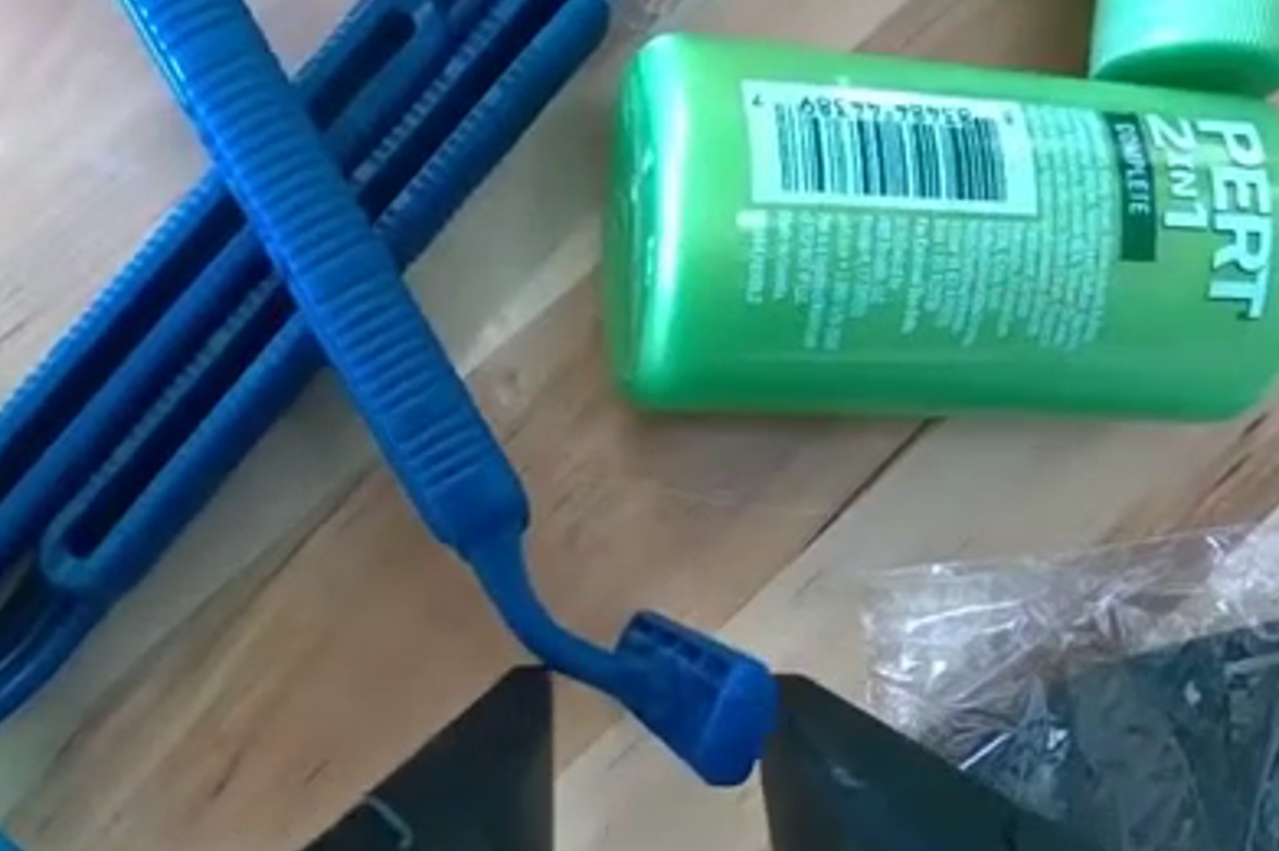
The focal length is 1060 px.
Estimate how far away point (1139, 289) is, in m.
0.111
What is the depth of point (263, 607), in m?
0.117
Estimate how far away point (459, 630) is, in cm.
12.3
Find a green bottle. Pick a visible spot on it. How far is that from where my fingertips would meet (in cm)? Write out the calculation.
Where the fingertips would meet: at (658, 731), depth ≈ 11.0 cm
Green bottle: at (946, 224), depth ≈ 10.5 cm
Forward = object depth - fingertip depth = 10.5 - 11.0 = -0.5 cm
Right of the fingertips ≈ 2.8 cm
Down from the fingertips ≈ -5.1 cm
Straight-line distance = √(forward² + right² + down²) = √((-0.5)² + 2.8² + (-5.1)²) = 5.8 cm
